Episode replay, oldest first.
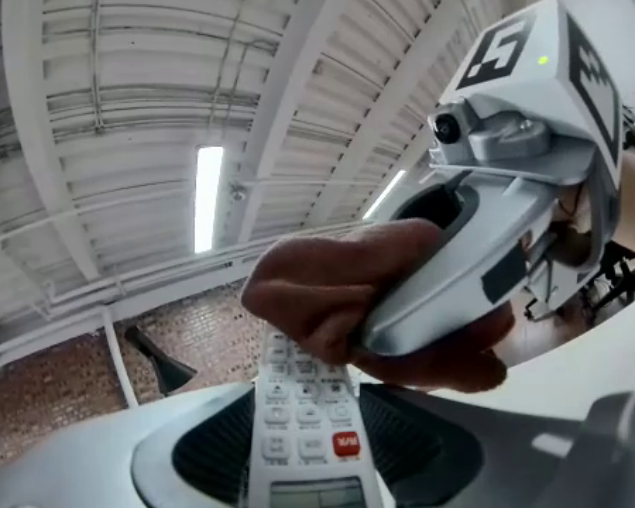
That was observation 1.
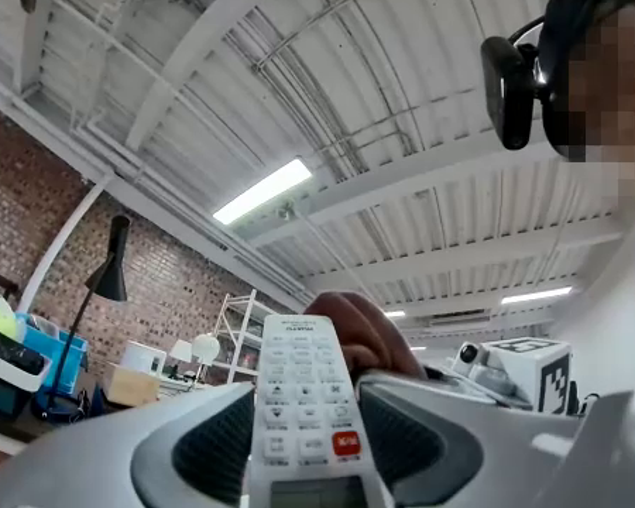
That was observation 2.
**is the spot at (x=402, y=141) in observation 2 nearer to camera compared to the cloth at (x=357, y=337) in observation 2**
No

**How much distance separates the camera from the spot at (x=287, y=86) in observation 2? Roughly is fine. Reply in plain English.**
The spot at (x=287, y=86) in observation 2 lies at roughly 1.6 meters from the camera.

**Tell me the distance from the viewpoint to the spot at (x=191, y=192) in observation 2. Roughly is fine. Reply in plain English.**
The spot at (x=191, y=192) in observation 2 is at a depth of 2.6 meters.

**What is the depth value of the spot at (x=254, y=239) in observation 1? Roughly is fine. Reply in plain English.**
The depth of the spot at (x=254, y=239) in observation 1 is 3.4 meters.

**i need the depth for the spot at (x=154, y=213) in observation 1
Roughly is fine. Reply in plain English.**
The spot at (x=154, y=213) in observation 1 sits 2.0 meters from the camera.

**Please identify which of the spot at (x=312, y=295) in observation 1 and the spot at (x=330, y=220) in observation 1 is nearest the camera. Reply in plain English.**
Between the spot at (x=312, y=295) in observation 1 and the spot at (x=330, y=220) in observation 1, the one that comes first in depth is the spot at (x=312, y=295) in observation 1.

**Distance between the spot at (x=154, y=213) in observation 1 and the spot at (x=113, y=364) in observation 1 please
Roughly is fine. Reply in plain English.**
The distance of the spot at (x=154, y=213) in observation 1 from the spot at (x=113, y=364) in observation 1 is about 1.8 meters.

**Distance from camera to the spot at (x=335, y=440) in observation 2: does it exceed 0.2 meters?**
No

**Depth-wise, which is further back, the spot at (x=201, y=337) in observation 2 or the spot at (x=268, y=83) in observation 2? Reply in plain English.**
Comparing the spot at (x=268, y=83) in observation 2 and the spot at (x=201, y=337) in observation 2, the more distant object is the spot at (x=268, y=83) in observation 2.

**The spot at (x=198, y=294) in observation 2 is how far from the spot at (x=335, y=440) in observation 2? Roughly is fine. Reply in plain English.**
The spot at (x=335, y=440) in observation 2 and the spot at (x=198, y=294) in observation 2 sit about 3.0 meters from each other.

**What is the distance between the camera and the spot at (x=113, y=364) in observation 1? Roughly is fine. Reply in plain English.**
The spot at (x=113, y=364) in observation 1 lies at roughly 1.6 meters from the camera.

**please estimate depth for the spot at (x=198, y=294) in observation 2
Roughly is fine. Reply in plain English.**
The camera's distance to the spot at (x=198, y=294) in observation 2 comes out to 2.5 meters.

